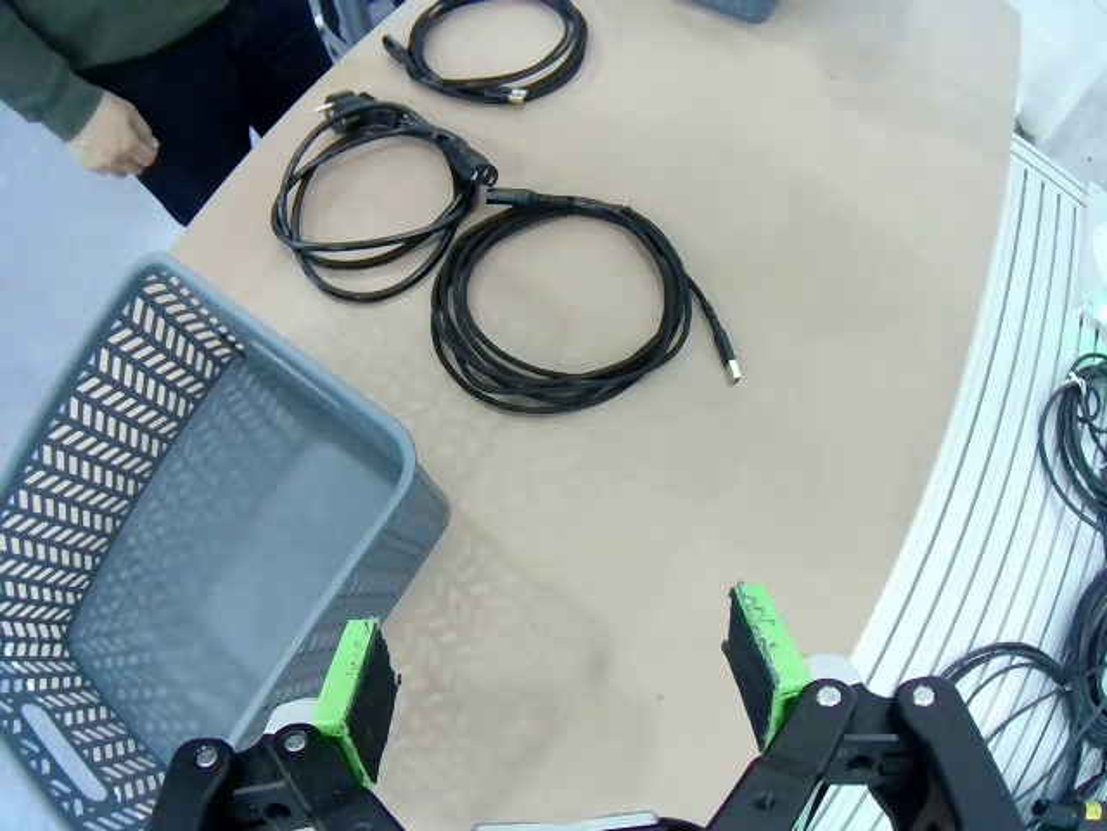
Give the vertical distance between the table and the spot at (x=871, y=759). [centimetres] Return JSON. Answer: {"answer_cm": 27.9}
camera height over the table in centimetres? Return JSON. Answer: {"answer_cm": 37.7}
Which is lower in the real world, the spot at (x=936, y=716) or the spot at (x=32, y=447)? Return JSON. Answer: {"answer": "spot at (x=32, y=447)"}
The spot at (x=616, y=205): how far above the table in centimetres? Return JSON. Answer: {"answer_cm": 1.6}
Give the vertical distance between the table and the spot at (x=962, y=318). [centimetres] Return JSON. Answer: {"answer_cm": 0.0}
